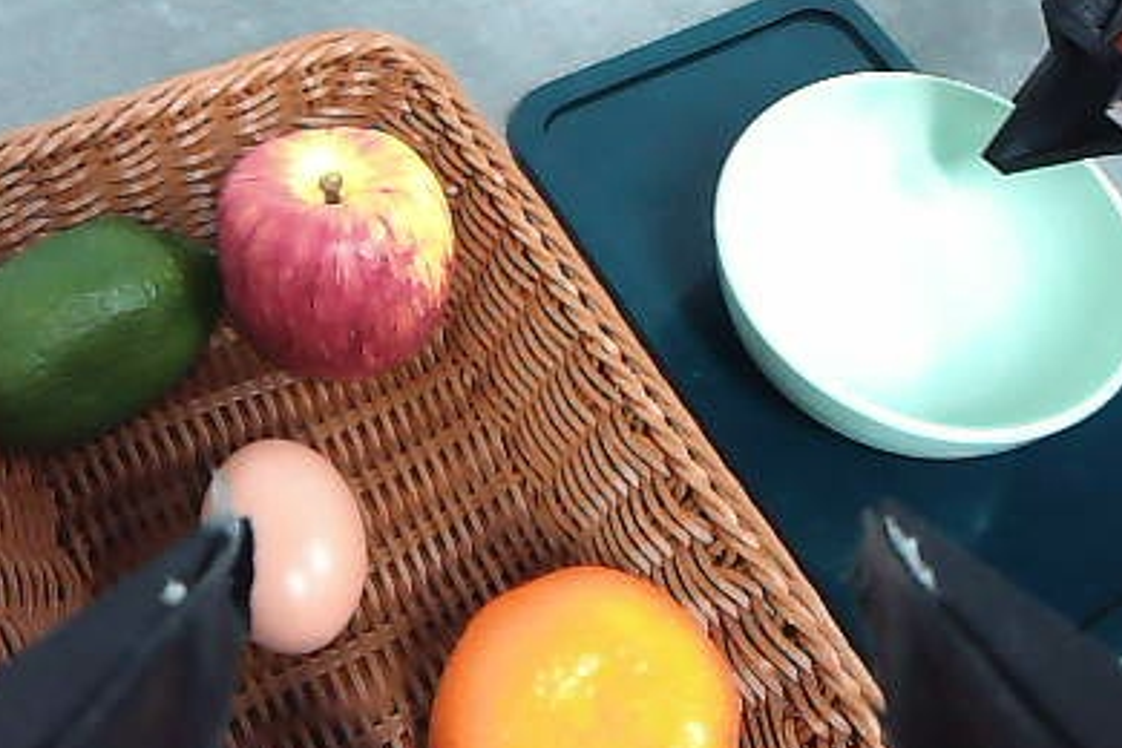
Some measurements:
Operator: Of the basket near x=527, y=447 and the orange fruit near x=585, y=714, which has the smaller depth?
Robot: the orange fruit
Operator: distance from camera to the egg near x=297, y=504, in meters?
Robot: 0.354 m
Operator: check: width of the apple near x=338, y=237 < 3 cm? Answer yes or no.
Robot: no
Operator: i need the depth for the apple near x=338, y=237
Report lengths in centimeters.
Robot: 36.6 cm
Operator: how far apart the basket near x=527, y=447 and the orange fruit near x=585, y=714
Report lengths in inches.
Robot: 4.3 in
